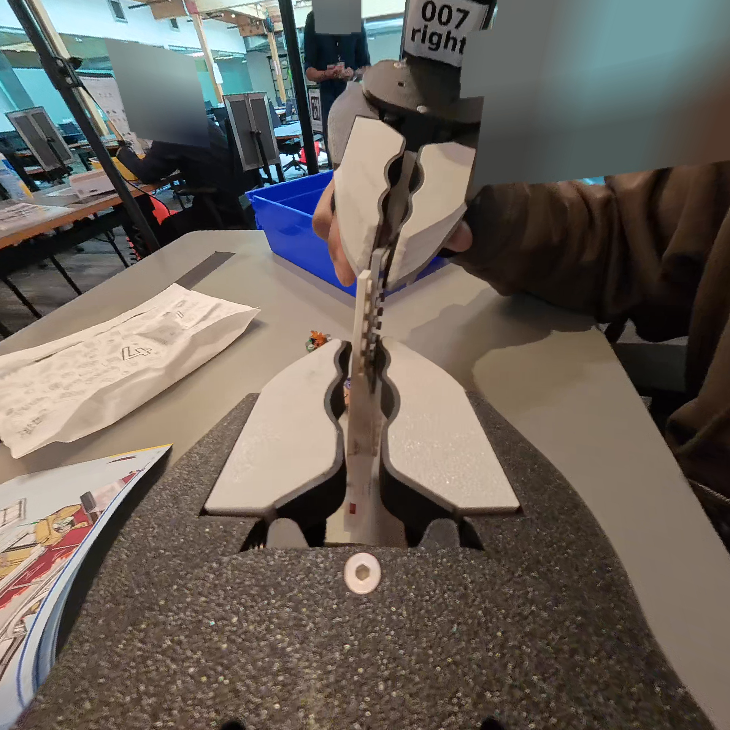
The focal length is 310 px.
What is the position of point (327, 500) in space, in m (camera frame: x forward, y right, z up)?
(0.072, -0.009, -0.032)

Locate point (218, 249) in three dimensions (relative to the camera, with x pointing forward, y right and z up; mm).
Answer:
(615, -295, 233)

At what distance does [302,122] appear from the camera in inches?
51.06

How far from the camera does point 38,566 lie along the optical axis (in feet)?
0.532

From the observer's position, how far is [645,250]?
0.883 feet

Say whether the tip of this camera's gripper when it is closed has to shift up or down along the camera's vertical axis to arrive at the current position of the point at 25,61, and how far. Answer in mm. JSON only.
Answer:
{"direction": "up", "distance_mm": 4576}

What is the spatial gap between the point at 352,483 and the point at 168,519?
91 millimetres

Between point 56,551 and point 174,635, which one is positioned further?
point 56,551

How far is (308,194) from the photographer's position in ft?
1.902

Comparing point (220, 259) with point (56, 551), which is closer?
point (56, 551)

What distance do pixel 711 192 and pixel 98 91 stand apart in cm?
313.5

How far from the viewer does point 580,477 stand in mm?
219

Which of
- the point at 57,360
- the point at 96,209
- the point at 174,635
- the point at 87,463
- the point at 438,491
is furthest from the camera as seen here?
the point at 96,209

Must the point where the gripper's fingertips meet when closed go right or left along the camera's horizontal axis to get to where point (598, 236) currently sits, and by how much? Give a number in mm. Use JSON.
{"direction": "right", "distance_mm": 215}

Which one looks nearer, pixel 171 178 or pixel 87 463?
pixel 87 463

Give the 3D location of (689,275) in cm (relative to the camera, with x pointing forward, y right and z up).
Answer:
(25.4, 27.0, 7.4)

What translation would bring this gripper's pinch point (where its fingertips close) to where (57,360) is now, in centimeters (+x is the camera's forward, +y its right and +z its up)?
(22.0, -36.5, -0.4)

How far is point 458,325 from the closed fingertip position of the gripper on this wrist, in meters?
0.250

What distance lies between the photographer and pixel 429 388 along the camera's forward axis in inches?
3.80

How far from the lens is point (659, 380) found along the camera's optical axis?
14.53 inches

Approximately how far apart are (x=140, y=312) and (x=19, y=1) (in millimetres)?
472

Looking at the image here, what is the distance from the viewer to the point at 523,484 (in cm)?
6.8

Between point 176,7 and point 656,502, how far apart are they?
780.4 centimetres

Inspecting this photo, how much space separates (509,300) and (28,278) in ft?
13.866

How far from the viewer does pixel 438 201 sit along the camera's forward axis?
0.452 ft

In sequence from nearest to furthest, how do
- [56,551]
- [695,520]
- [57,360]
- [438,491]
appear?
1. [438,491]
2. [56,551]
3. [695,520]
4. [57,360]

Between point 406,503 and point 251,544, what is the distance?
0.034 m
